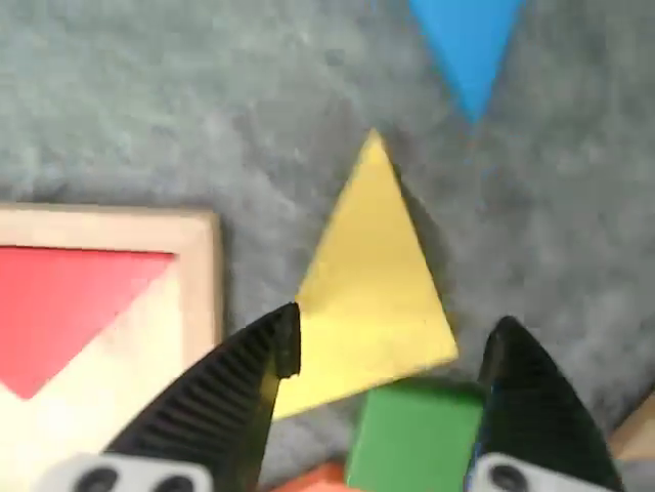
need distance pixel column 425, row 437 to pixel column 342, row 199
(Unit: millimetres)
75 mm
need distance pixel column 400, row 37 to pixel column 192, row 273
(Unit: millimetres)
84 mm
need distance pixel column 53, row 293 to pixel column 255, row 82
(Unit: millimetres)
83 mm
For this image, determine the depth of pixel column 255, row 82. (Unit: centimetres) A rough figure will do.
12 cm
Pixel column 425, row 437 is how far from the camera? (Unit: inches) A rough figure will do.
5 in
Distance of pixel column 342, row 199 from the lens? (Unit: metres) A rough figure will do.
0.13 m
